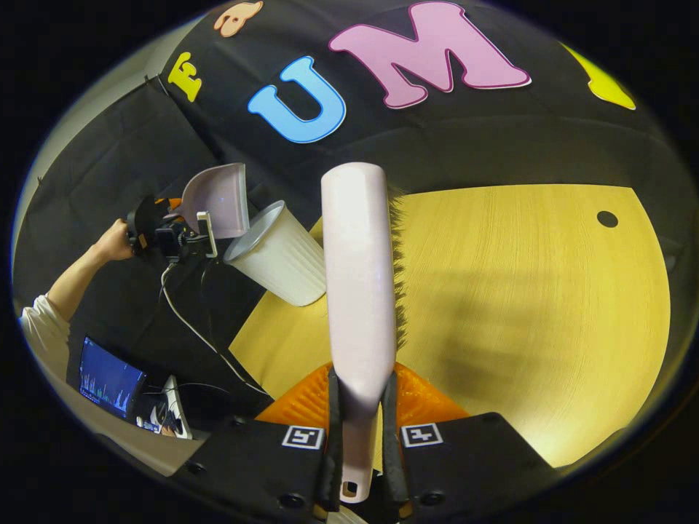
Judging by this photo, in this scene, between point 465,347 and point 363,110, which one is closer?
point 465,347

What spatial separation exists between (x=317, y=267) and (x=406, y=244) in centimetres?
21.8

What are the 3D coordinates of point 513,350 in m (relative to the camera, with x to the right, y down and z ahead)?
(0.242, 0.147, 0.259)

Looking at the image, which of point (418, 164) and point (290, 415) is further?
point (418, 164)

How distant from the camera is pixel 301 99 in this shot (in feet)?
1.649

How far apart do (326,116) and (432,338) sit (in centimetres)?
66.2

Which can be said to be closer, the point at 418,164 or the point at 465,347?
the point at 465,347

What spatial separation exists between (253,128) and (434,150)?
0.613 m

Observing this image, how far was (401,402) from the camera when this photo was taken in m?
0.087

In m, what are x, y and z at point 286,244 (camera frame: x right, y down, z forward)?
(-0.131, -0.042, 0.471)

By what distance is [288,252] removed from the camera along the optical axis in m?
0.479

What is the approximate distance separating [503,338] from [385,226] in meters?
0.315

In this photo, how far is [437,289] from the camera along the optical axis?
40.9 centimetres

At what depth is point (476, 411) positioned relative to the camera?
227mm

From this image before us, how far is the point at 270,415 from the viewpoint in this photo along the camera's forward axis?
7.4 centimetres

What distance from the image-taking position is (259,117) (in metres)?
0.600

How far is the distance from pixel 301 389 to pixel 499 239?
1.482ft

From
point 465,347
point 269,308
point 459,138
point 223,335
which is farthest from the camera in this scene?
point 223,335

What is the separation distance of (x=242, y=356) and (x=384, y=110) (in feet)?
2.821

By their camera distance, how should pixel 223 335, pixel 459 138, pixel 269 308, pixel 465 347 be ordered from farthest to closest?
pixel 223 335 > pixel 269 308 > pixel 459 138 > pixel 465 347

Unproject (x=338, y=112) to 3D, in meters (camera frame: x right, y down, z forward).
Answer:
(-0.031, -0.457, 0.507)

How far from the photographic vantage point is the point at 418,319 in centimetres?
39.0

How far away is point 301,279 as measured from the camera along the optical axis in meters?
0.522
